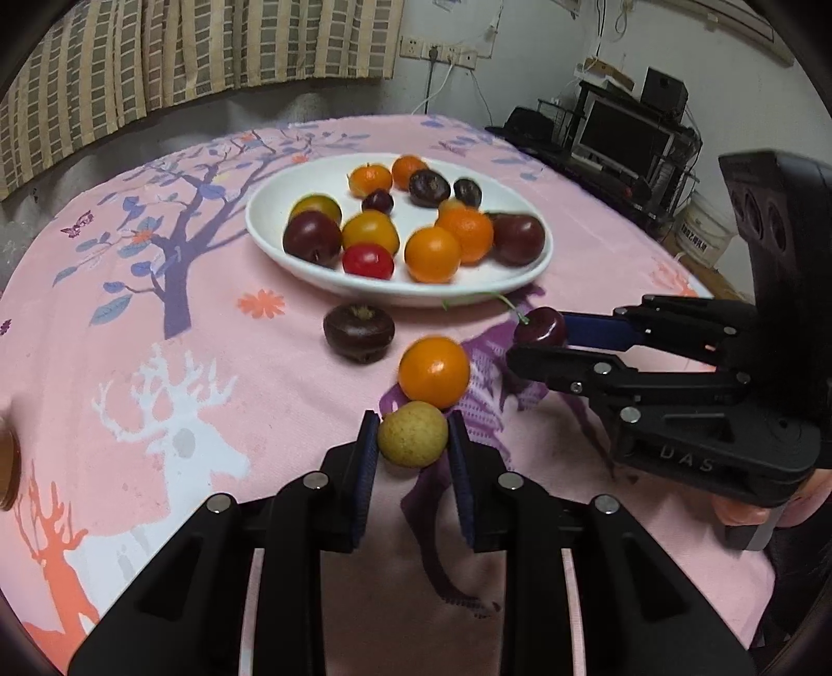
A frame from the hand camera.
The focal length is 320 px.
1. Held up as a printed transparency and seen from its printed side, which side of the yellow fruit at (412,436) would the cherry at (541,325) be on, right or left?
Right.
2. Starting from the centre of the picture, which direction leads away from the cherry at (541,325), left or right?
Left.
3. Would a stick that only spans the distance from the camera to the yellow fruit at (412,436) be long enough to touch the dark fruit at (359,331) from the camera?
No.
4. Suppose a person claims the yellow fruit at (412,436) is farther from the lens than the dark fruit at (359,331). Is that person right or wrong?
Wrong.
